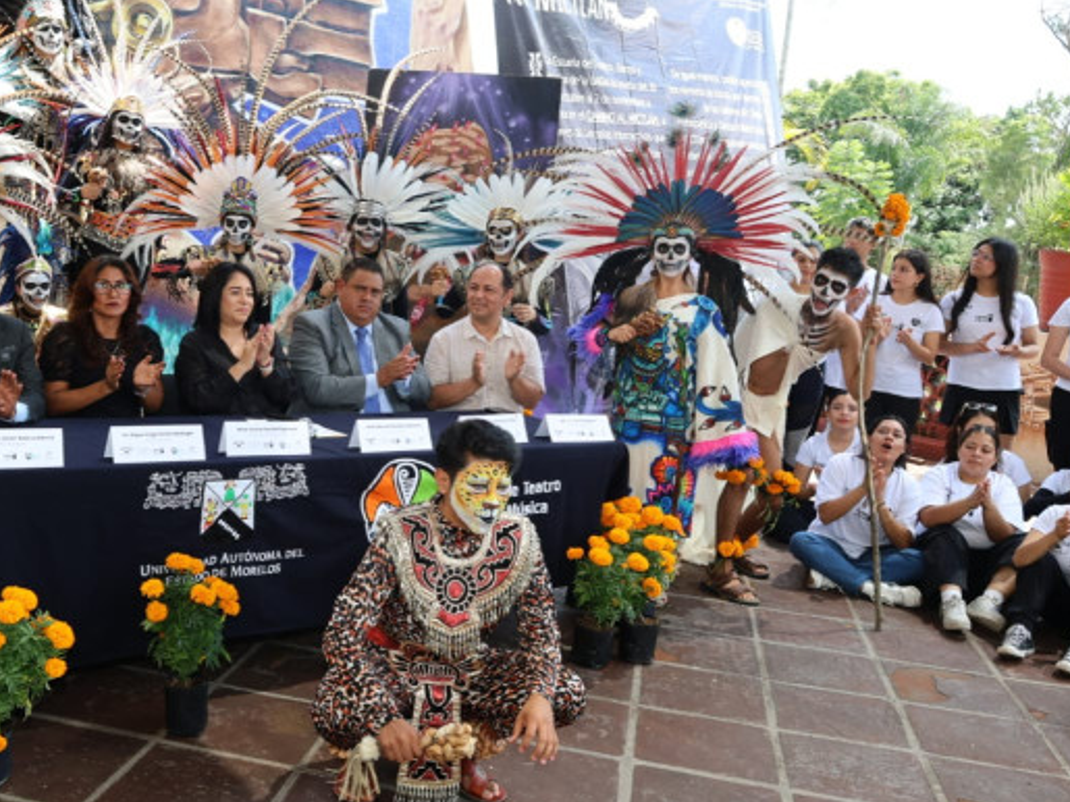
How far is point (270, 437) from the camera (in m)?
3.922
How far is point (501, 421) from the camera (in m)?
4.531
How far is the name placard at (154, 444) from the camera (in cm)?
370.3
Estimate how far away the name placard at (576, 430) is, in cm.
467.2
